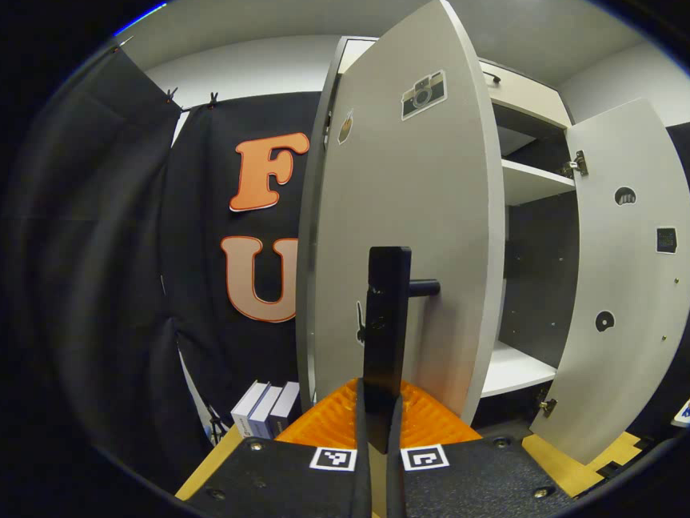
[request] Out of the spot at pixel x=483, y=222 and the spot at pixel x=558, y=214, which is closer in?
A: the spot at pixel x=558, y=214 B: the spot at pixel x=483, y=222
[reply] B
[request] Out of the shoe cabinet at pixel x=531, y=180 and the spot at pixel x=258, y=186, which is closer in?
A: the spot at pixel x=258, y=186 B: the shoe cabinet at pixel x=531, y=180
[reply] B
[request] Out of the spot at pixel x=381, y=100 and the spot at pixel x=460, y=70, which is closer in?
A: the spot at pixel x=381, y=100 B: the spot at pixel x=460, y=70
[reply] B
[request] Out of the spot at pixel x=520, y=302 and the spot at pixel x=500, y=186, which is closer in?
A: the spot at pixel x=500, y=186 B: the spot at pixel x=520, y=302
[reply] A
[request] Based on this photo, what's the distance between the spot at pixel x=460, y=70 and the shoe cabinet at pixel x=531, y=180?
A: 306 millimeters B: 861 millimeters C: 610 millimeters D: 432 millimeters
[reply] D
[request] Estimate how far the spot at pixel x=520, y=302 lies from the spot at pixel x=381, y=100 in the physical scene.
A: 1386 millimeters B: 2834 millimeters C: 677 millimeters D: 331 millimeters
[reply] C
